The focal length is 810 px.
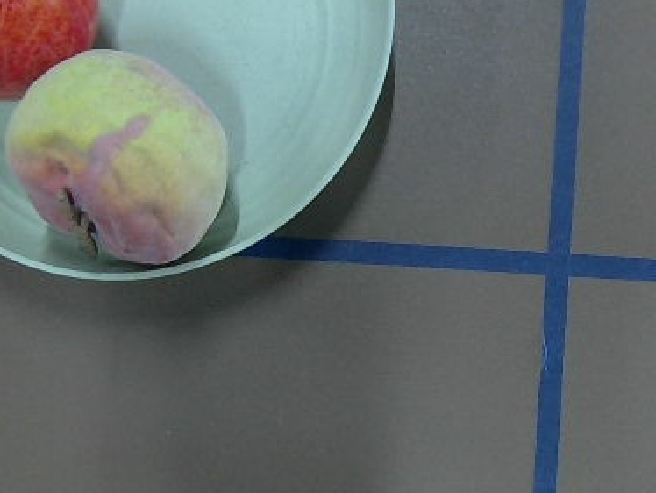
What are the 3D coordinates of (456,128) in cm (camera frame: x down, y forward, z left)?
(-5.4, 37.0, -5.9)

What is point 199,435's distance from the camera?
367 mm

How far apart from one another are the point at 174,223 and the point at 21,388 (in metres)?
0.125

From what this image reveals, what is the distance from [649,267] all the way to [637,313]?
0.021 meters

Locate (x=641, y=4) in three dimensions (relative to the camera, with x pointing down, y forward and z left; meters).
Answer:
(-0.111, 0.367, -0.143)

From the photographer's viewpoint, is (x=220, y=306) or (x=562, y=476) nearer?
(x=562, y=476)

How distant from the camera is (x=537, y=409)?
0.350 metres

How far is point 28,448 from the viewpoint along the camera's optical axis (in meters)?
0.376

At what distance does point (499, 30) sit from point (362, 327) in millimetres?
150

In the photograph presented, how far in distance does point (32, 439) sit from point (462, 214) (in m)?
0.219

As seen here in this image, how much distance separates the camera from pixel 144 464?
368 mm

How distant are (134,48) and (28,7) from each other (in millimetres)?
70

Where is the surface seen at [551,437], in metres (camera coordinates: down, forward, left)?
(0.085, 0.348, -0.099)

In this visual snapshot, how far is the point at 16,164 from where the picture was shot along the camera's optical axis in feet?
1.033

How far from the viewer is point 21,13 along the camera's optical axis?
12.55 inches

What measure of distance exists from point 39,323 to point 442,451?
19.2 centimetres

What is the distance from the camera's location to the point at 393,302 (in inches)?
14.34

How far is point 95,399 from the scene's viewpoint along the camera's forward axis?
37.5 cm

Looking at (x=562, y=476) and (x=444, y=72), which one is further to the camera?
(x=444, y=72)

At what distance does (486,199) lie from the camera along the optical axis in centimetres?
36.5
